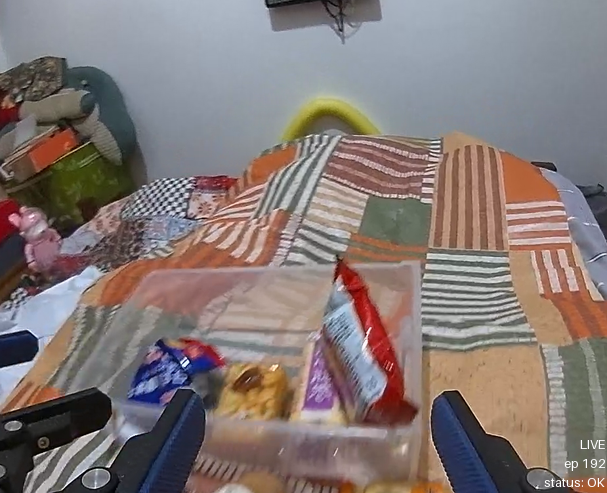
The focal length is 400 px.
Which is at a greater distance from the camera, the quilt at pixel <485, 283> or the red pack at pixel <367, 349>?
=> the quilt
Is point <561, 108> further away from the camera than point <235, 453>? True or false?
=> true
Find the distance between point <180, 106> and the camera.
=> 167.1 centimeters
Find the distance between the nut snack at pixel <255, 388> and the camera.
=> 28.9 centimeters
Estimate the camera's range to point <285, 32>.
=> 143.0 centimeters
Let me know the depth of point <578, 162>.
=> 142.2 centimeters
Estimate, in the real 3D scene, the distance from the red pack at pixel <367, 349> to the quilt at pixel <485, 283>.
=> 35.0 centimeters
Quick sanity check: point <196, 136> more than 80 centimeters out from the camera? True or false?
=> true
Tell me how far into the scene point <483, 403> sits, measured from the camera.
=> 26.3 centimeters
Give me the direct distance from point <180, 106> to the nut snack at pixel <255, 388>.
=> 164.5 centimeters
